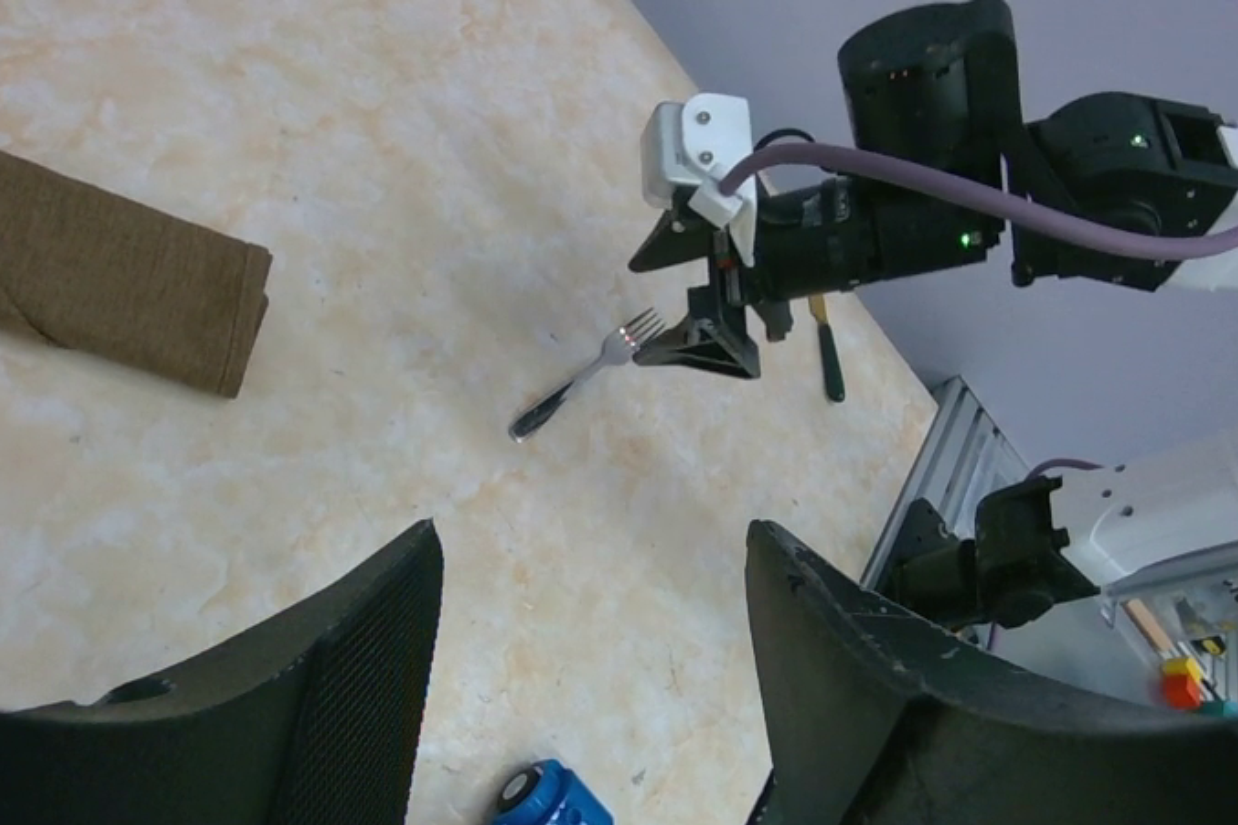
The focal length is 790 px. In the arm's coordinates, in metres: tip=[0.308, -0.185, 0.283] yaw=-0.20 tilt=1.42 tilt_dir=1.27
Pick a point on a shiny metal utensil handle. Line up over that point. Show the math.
Shiny metal utensil handle: pixel (534, 416)
Going straight down, the gripper lands at: (267, 736)
Error right in the image ≈ 0.121 m
Error up in the image ≈ 0.202 m
Image right, in the arm's axes = (cos(yaw), sin(yaw)) = (cos(-0.20), sin(-0.20)) = (0.980, -0.199)
Image up, in the arm's axes = (-sin(yaw), cos(yaw)) = (0.199, 0.980)
Move = error right * image right + error up * image up = 0.121 * (0.980, -0.199) + 0.202 * (0.199, 0.980) = (0.159, 0.174) m
Goal = tip + move = (0.308, -0.185) + (0.159, 0.174) = (0.467, -0.011) m
Distance to move = sqrt(0.159^2 + 0.174^2) = 0.236 m
Lined up before the move (within 0.02 m)? 0.236 >= 0.02, so no
